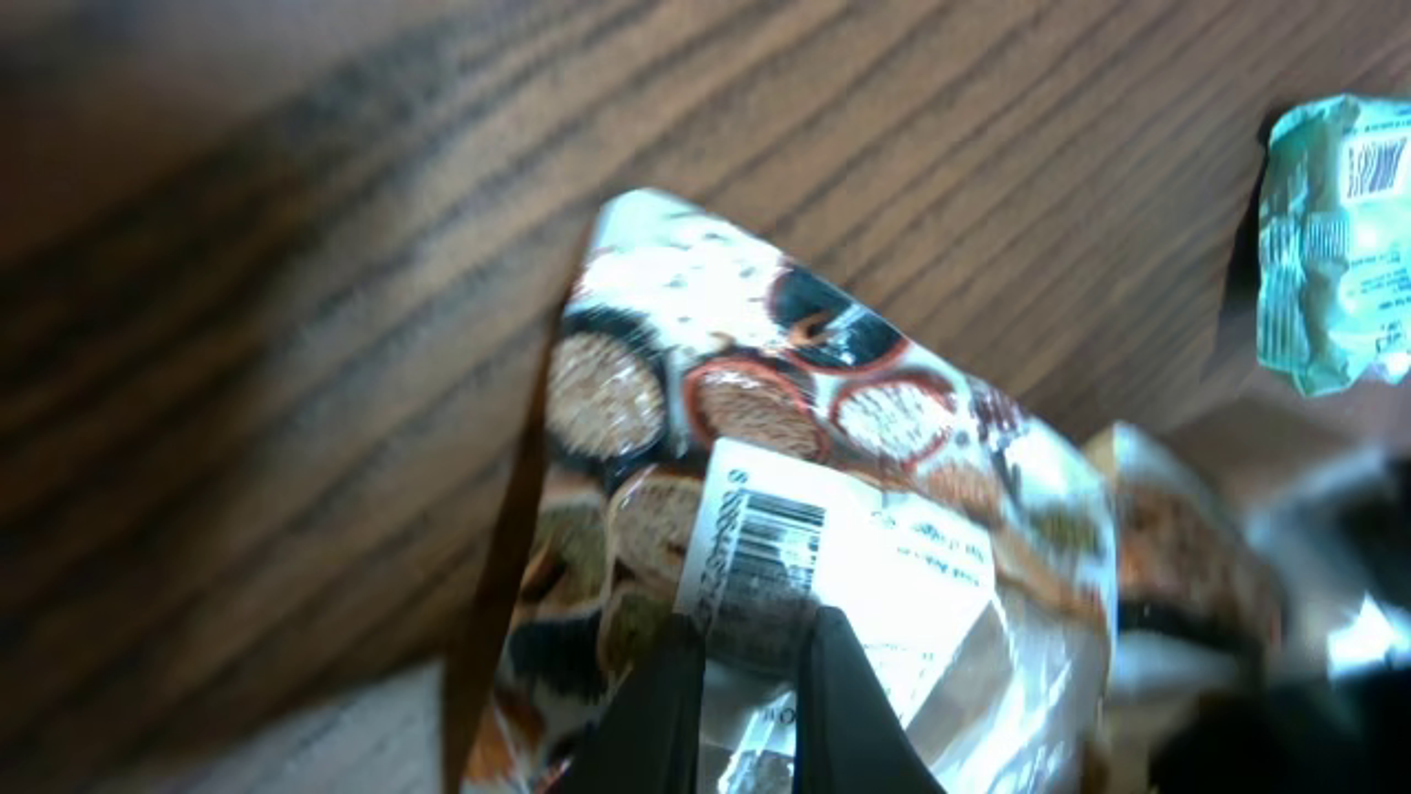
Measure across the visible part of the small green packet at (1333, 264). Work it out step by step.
Physical size ≈ 7.8 cm
Opposite edges: (1333, 98), (1333, 391)
Size in pixels = 391 - 98 = 293 px
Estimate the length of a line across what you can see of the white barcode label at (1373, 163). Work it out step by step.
Physical size ≈ 1.6 cm
Opposite edges: (1373, 137), (1373, 199)
Size in pixels = 199 - 137 = 62 px
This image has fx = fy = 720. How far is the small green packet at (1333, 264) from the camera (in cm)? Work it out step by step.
Depth = focal length * physical size / size in pixels = 720 * 7.8 / 293 = 19.2 cm
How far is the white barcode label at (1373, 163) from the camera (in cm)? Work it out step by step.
Depth = focal length * physical size / size in pixels = 720 * 1.6 / 62 = 18.6 cm
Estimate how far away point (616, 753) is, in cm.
6.1
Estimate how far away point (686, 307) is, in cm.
9.0
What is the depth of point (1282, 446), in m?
0.127
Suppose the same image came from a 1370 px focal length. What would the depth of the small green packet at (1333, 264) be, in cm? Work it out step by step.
Depth = focal length * physical size / size in pixels = 1370 * 7.8 / 293 = 36.5 cm
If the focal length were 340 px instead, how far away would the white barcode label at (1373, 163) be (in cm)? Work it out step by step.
Depth = focal length * physical size / size in pixels = 340 * 1.6 / 62 = 8.8 cm
